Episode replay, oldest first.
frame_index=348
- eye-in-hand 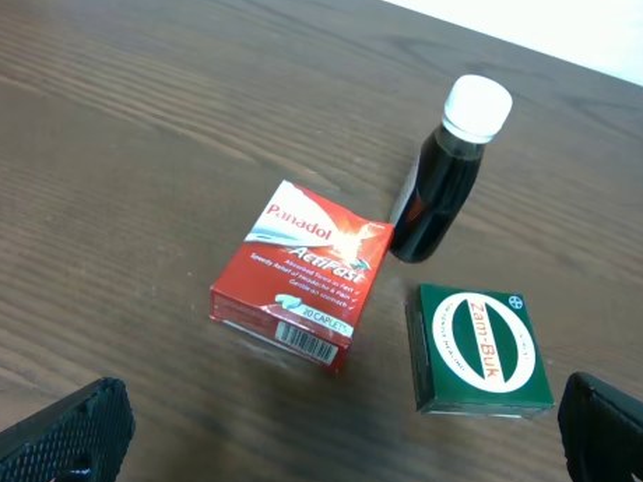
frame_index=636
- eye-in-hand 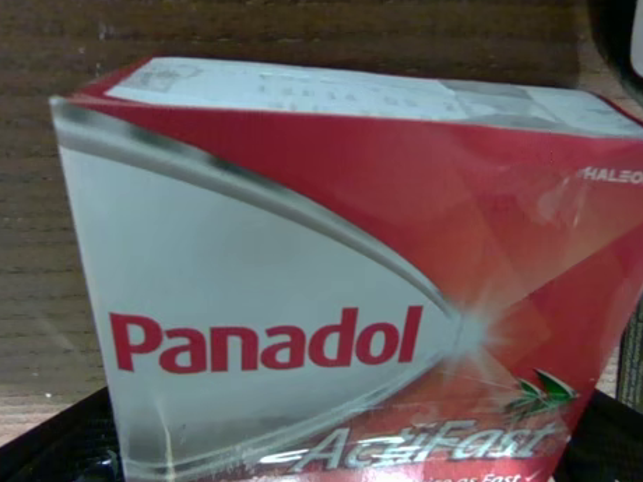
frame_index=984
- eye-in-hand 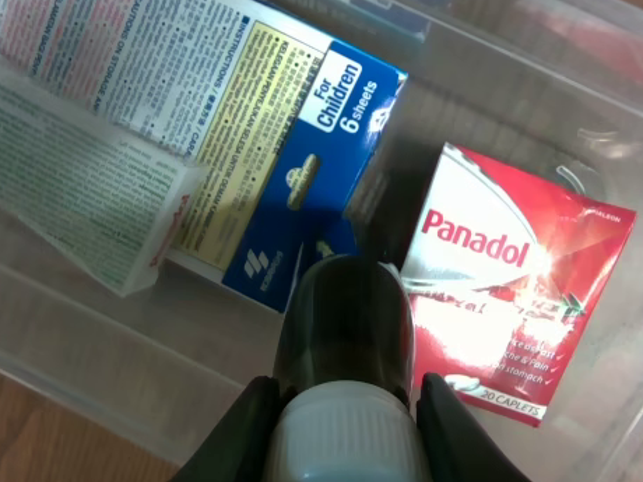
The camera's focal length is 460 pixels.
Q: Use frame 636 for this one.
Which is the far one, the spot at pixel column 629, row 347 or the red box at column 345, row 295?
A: I think the spot at pixel column 629, row 347.
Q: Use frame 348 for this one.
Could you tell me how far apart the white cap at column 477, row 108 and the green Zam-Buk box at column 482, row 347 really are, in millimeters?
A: That's roughly 119mm.
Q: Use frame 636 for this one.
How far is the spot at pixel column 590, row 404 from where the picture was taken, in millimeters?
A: 75mm from the camera.
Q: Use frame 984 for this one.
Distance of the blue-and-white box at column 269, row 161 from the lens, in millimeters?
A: Somewhere near 164mm.
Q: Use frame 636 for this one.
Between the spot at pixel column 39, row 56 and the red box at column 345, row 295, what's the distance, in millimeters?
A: I'd say 56mm.
